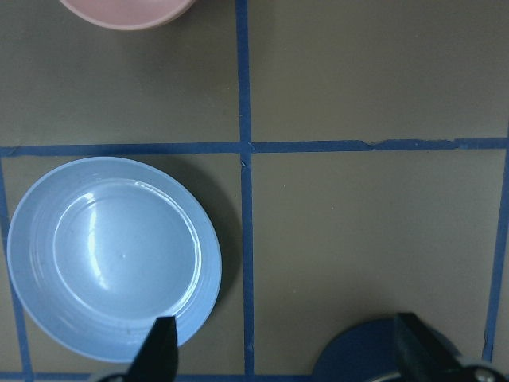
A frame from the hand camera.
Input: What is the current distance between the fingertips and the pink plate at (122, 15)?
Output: 26.3 cm.
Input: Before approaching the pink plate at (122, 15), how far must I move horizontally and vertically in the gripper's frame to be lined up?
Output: Left by 11.8 cm / up by 18.2 cm.
